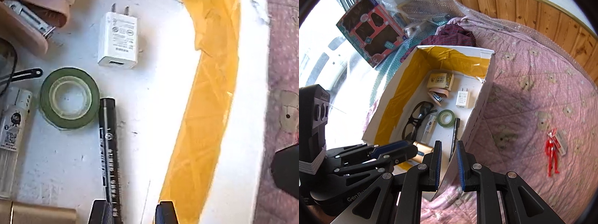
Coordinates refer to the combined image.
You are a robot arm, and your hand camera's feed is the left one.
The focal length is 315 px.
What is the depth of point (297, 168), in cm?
10.9
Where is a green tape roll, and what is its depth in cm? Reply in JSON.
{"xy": [70, 100], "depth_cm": 25.1}
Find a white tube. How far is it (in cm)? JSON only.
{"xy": [11, 140], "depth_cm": 21.7}
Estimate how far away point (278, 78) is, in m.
0.366
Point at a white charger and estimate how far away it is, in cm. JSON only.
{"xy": [118, 40], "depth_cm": 25.5}
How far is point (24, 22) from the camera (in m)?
0.220
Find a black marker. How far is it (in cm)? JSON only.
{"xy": [110, 170], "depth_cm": 24.1}
